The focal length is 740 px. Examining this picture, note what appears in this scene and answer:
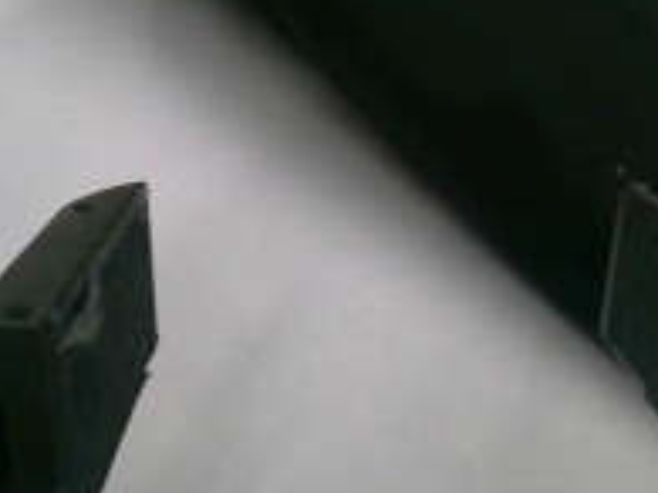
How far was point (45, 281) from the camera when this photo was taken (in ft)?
0.25

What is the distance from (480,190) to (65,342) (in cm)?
14.3

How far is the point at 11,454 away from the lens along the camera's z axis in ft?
0.24

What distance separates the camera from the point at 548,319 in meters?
0.20

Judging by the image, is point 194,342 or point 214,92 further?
point 214,92

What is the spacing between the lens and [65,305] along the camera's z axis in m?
0.07

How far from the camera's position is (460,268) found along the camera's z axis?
0.669 ft

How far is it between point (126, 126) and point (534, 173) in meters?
0.11

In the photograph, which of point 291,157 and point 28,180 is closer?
point 28,180

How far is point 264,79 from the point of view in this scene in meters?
0.21

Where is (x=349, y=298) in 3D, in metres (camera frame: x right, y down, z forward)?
(0.005, 0.013, 0.189)

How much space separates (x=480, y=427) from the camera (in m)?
0.18

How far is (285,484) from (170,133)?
0.10m

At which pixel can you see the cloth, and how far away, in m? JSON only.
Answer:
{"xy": [504, 38], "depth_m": 0.186}

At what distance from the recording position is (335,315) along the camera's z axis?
0.609 ft

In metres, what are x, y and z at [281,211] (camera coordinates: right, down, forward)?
(-0.013, -0.010, 0.195)

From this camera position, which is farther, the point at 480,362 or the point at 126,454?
the point at 480,362

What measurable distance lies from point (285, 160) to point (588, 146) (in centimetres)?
8.0
